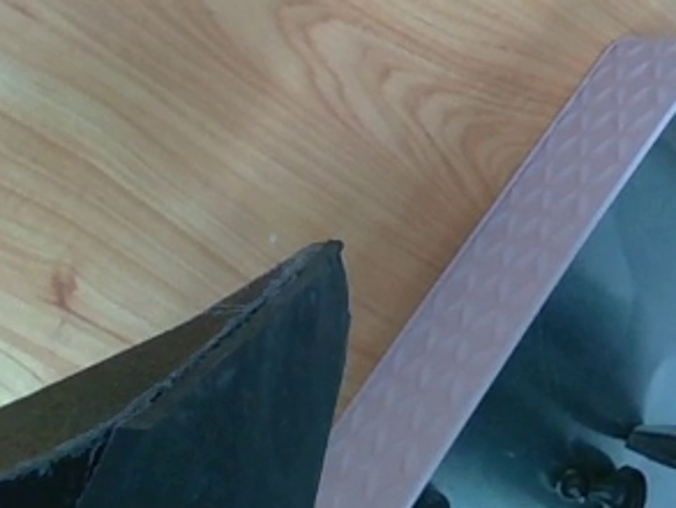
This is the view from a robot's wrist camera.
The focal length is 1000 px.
The depth of pixel (520, 386) is 28 centimetres.
Pixel (199, 51) sits 24 centimetres from the camera.
The estimated depth of pixel (248, 426) from the camera is 11 centimetres.
A string stretched from pixel (457, 49) to pixel (224, 195) would measure 7 centimetres.
In this image, the depth of pixel (250, 269) is roughly 25 centimetres.
